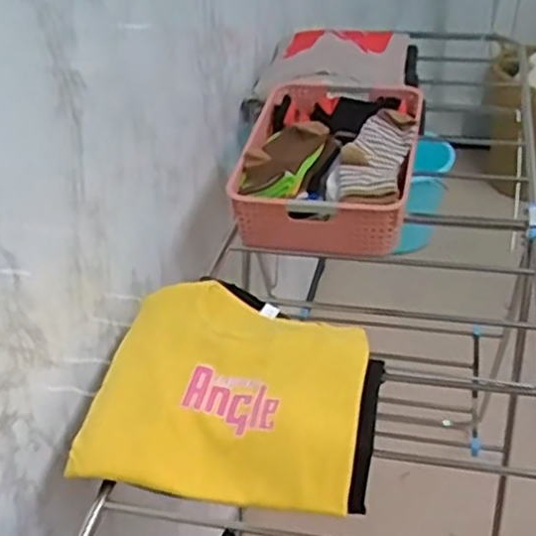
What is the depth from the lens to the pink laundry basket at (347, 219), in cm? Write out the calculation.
Opposite edges: (230, 174), (412, 174)
True span across the view: about 28.5 cm
Span in pixels = 412 - 230 = 182 px
Focal length: about 750 px
Depth = focal length * true span / span in pixels = 750 * 28.5 / 182 = 117.4 cm
